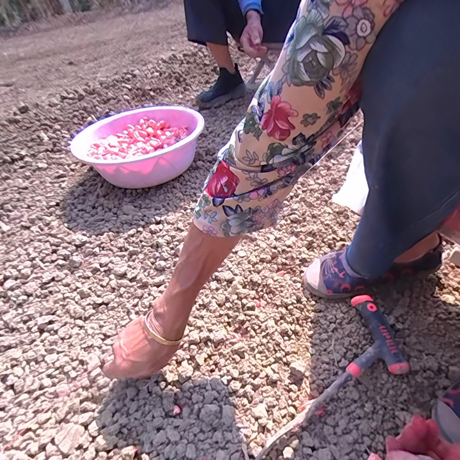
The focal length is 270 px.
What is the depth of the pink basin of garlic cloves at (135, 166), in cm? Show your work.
Opposite edges: (69, 150), (204, 120)
Real size ≈ 42.3 cm
Apparent size = sqrt((204 - 69)^2 + (150 - 120)^2) = 138 px
Distance from the camera = focal length * real size / apparent size = 270 * 42.3 / 138 = 82.8 cm
